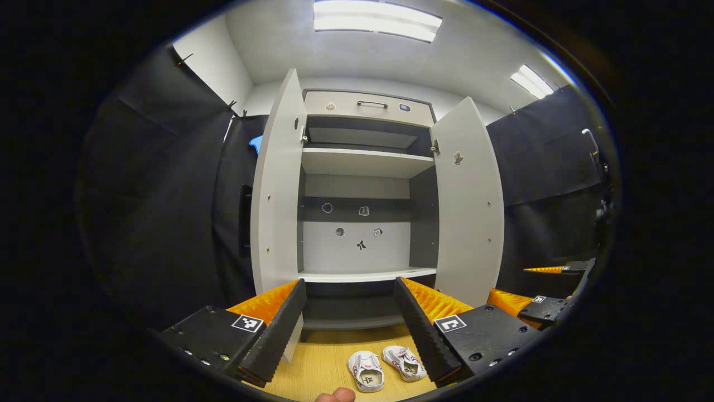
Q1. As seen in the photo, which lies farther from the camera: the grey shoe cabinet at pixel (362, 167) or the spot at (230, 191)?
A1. The spot at (230, 191)

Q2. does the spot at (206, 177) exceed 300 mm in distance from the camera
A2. Yes

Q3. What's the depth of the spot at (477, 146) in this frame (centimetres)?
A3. 35.0 cm

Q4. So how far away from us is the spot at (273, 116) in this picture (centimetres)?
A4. 25.7 cm

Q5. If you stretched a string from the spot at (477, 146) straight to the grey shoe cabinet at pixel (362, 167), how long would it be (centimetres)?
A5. 43.0 cm

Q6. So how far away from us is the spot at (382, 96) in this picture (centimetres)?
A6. 57.8 cm

